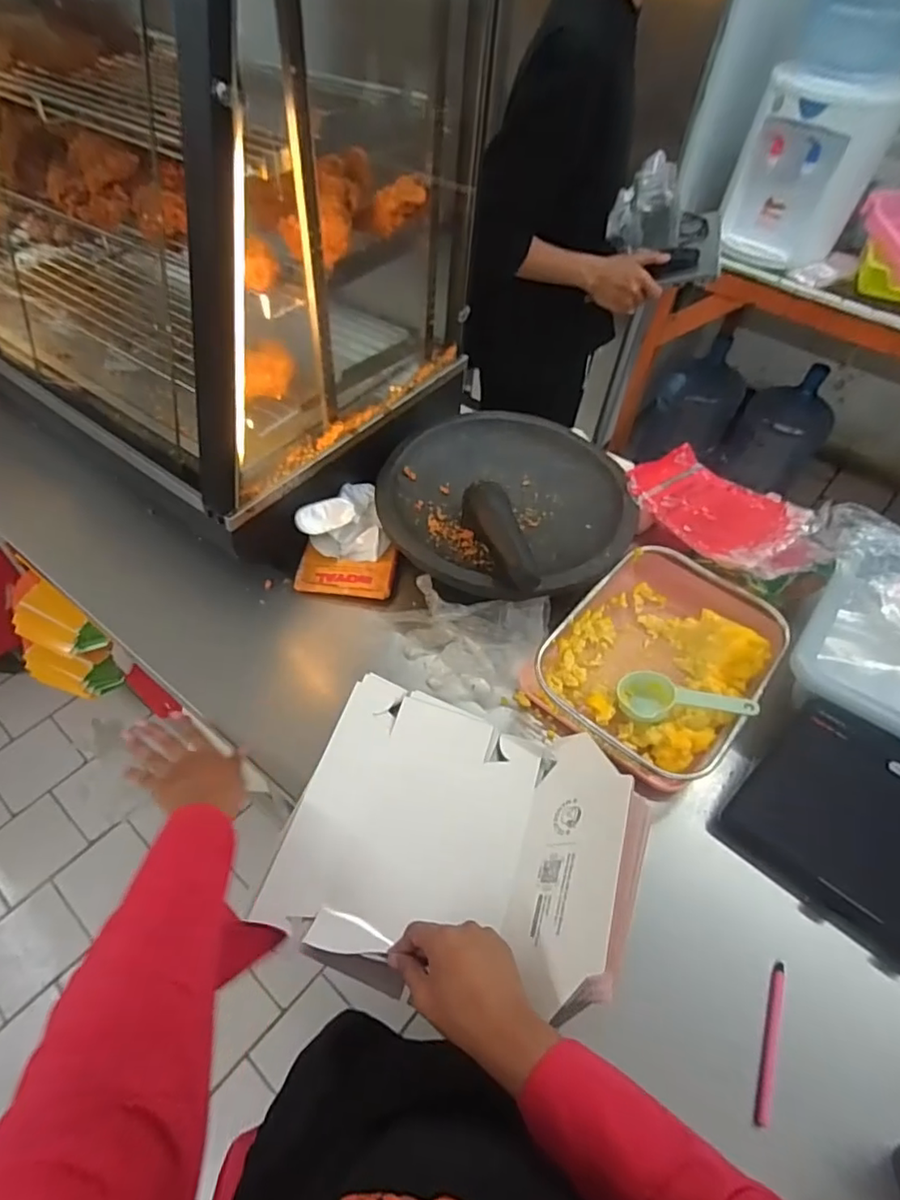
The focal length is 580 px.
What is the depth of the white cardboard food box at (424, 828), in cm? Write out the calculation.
Endpoints: (292, 812), (633, 909)
Actual size ≈ 33.9 cm
Size in the image = √((633 - 292)² + (909 - 812)²) = 355 px
Depth = focal length · actual size / size in the image = 580 · 33.9 / 355 = 55.4 cm
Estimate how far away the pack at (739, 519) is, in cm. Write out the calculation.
Endpoints: (630, 468), (813, 565)
Actual size ≈ 27.7 cm
Size in the image = √((813 - 630)² + (565 - 468)²) = 207 px
Depth = focal length · actual size / size in the image = 580 · 27.7 / 207 = 77.6 cm
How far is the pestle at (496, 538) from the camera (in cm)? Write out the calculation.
Endpoints: (477, 482), (524, 597)
Actual size ≈ 15.9 cm
Size in the image = √((524 - 477)² + (597 - 482)²) = 124 px
Depth = focal length · actual size / size in the image = 580 · 15.9 / 124 = 74.4 cm
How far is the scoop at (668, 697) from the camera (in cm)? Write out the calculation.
Endpoints: (617, 703), (757, 703)
Actual size ≈ 16.0 cm
Size in the image = 757 - 617 = 140 px
Depth = focal length · actual size / size in the image = 580 · 16.0 / 140 = 66.3 cm
